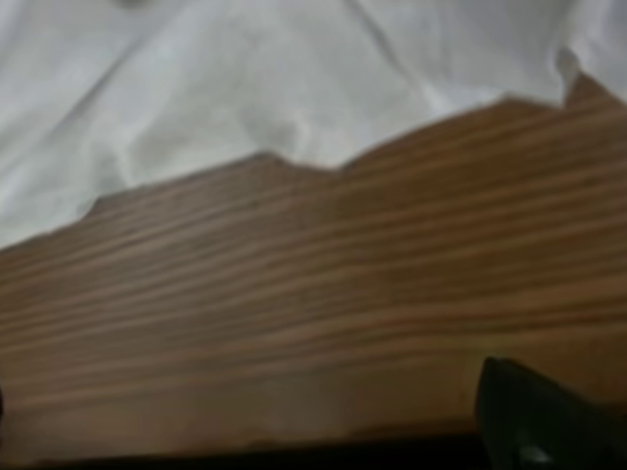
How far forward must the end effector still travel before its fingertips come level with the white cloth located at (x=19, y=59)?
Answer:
8.6 centimetres.
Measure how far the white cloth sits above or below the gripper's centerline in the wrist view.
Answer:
4.3 centimetres up.
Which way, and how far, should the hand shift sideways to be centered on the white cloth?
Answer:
7.0 centimetres left.
